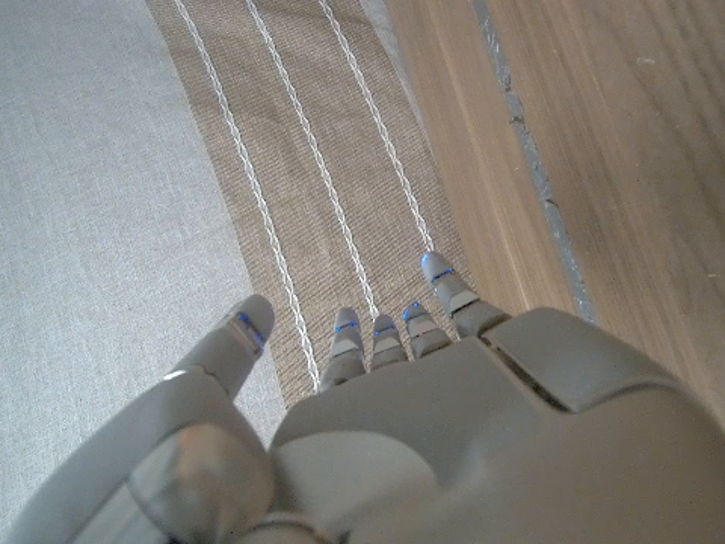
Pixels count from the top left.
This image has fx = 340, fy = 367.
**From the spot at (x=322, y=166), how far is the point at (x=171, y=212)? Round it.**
Approx. 0.25 m

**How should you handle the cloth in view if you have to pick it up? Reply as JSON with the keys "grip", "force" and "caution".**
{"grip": "pinch a fold of the fabric between thumb and fingers", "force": "gentle", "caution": "avoid snagging the raised white stitching"}

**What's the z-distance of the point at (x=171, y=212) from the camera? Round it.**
Approx. 0.55 m

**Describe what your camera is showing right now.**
A grey robotic hand with blue marks on its fingers reaches over a light grey cloth with a brown band and three white braided lines, beside a brown wood-grain surface with a grey strip or gap running along it.

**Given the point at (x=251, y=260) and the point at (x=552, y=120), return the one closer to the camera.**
The point at (x=552, y=120)

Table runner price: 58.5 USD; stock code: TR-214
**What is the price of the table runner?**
58.5 USD

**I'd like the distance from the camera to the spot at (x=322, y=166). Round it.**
Approx. 0.53 m

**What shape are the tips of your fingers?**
Rounded, tapering

